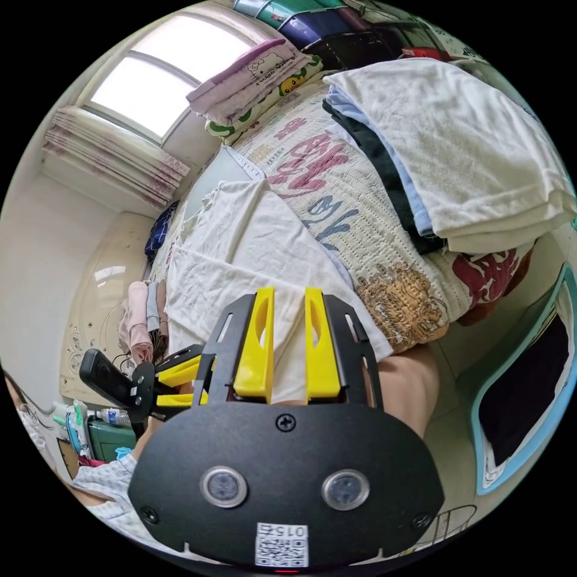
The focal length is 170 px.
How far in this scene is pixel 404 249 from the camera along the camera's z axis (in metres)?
0.178

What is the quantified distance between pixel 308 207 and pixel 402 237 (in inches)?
7.63

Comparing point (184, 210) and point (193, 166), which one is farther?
point (193, 166)

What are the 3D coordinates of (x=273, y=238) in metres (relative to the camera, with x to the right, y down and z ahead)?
(-0.024, -0.095, 0.295)

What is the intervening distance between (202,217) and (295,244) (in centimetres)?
56.8

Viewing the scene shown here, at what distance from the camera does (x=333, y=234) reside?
24.7cm

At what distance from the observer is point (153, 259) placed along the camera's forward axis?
1.405 m

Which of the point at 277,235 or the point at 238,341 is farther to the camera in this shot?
the point at 277,235

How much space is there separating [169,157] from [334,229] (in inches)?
82.44

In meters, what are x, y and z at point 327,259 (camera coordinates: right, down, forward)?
(0.053, -0.044, 0.220)

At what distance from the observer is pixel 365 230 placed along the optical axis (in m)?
0.217

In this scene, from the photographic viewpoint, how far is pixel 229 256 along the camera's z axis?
35.8 centimetres

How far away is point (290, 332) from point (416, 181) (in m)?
0.241

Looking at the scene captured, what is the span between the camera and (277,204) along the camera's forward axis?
326 mm

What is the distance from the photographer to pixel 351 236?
0.750 feet

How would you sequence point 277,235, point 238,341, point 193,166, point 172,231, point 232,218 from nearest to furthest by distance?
point 238,341 → point 277,235 → point 232,218 → point 172,231 → point 193,166

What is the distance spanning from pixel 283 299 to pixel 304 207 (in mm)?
198

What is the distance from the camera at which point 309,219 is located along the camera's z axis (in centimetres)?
29.4

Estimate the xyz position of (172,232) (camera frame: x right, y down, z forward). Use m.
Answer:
(-0.909, -0.474, 1.121)

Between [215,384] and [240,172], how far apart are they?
2.392 ft

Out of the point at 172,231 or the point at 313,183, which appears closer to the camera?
the point at 313,183

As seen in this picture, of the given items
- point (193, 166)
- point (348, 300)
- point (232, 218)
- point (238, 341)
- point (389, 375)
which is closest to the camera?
point (238, 341)

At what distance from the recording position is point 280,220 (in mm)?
301
